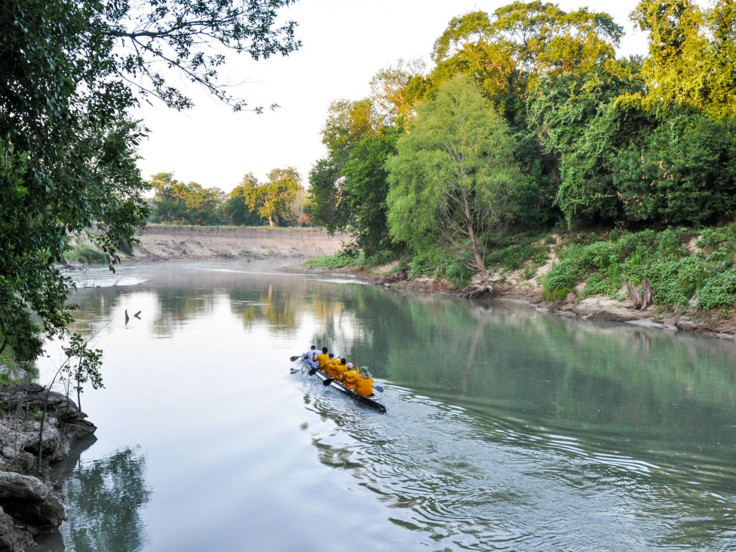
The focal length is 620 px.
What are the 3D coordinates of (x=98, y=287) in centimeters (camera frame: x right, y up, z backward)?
(-1686, -74, -3914)

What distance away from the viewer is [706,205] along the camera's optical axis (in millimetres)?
25388

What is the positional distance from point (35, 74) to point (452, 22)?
1602 inches

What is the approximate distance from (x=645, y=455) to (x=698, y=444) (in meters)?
1.36

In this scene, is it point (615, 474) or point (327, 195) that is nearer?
point (615, 474)

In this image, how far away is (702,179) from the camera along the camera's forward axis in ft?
82.6

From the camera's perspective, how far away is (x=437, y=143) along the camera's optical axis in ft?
113

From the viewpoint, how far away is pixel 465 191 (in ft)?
110

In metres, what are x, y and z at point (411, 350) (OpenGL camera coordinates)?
(1.40, -2.40, -20.17)

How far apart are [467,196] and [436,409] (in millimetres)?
23005

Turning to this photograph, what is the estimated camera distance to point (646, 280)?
82.5 ft

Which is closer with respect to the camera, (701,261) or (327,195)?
(701,261)

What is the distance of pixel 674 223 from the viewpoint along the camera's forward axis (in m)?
27.4

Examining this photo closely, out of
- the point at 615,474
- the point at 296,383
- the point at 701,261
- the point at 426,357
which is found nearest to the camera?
the point at 615,474

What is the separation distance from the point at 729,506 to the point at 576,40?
35.6 meters

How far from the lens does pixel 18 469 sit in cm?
897

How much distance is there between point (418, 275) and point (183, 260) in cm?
4329

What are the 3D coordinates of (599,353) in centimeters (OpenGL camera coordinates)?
(719, -241, -1936)

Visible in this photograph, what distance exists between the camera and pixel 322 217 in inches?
2109

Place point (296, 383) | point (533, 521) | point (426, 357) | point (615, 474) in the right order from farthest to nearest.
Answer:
point (426, 357)
point (296, 383)
point (615, 474)
point (533, 521)

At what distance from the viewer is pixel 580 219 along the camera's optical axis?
33.6 metres

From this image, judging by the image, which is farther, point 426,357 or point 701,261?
point 701,261

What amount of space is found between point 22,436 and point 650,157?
26.2 m
